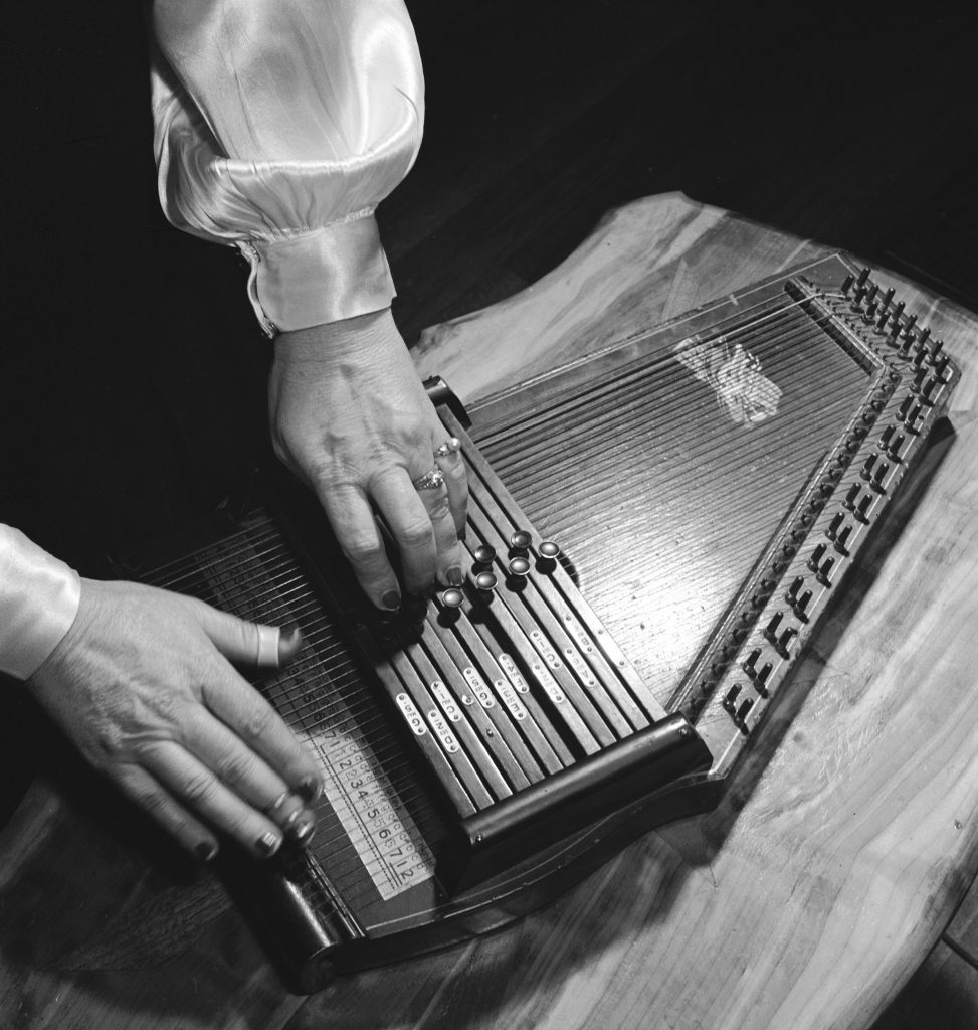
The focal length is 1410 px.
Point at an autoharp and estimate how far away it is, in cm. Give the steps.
Location: (576, 614)
Endpoints: (248, 910), (903, 305)
Size in pixels = sqrt((903 - 248)**2 + (910 - 305)**2) = 892 px
True size ~ 52.5 cm
Depth = focal length * true size / size in pixels = 1410 * 52.5 / 892 = 83.0 cm
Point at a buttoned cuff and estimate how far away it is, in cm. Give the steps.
Location: (318, 276)
Endpoints: (248, 293), (386, 260)
Size in pixels = sqrt((386 - 248)**2 + (293 - 260)**2) = 142 px
True size ~ 8.1 cm
Depth = focal length * true size / size in pixels = 1410 * 8.1 / 142 = 80.4 cm
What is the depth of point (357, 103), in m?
0.800
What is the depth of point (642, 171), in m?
1.175
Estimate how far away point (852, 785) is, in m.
0.829
